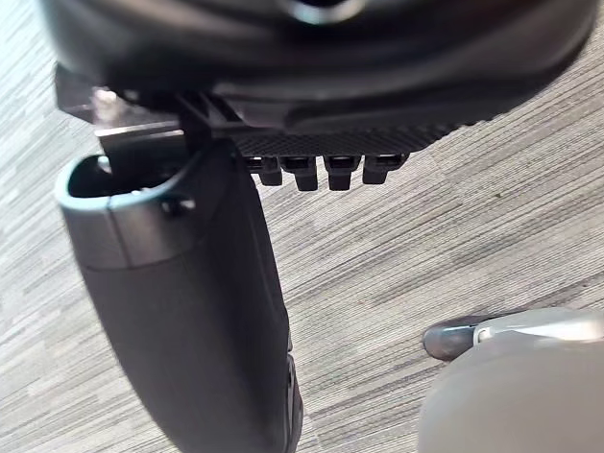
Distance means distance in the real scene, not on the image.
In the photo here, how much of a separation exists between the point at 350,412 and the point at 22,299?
45.91 inches

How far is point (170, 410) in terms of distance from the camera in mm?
57

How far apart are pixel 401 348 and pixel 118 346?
1.995ft

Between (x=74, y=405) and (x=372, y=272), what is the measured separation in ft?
3.05

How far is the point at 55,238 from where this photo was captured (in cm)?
103.6

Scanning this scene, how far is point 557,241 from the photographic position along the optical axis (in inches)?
20.21

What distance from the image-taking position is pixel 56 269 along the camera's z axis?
99.1 centimetres

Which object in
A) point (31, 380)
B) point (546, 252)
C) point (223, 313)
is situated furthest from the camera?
point (31, 380)

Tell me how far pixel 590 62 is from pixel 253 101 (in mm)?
810

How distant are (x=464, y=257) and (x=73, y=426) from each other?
1121mm

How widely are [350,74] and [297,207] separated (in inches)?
26.21

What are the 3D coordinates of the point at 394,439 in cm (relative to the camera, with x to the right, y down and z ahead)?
(17.8, 41.0, 54.6)

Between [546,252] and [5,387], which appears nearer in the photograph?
[546,252]

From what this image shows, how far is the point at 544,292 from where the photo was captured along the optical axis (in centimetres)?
50.5

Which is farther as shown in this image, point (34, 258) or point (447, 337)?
point (34, 258)

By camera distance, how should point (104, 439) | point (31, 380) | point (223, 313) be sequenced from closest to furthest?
point (223, 313), point (104, 439), point (31, 380)

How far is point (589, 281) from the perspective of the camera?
19.10 inches

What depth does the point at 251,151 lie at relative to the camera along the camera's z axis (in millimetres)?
74

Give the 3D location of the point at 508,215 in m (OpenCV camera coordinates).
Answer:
(0.399, -0.021, 0.549)

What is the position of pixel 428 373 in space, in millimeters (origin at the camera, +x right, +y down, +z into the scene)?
(243, 283, 544)

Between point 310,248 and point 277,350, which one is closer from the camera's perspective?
point 277,350

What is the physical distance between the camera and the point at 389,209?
63.1 cm

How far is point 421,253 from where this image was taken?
0.59 m
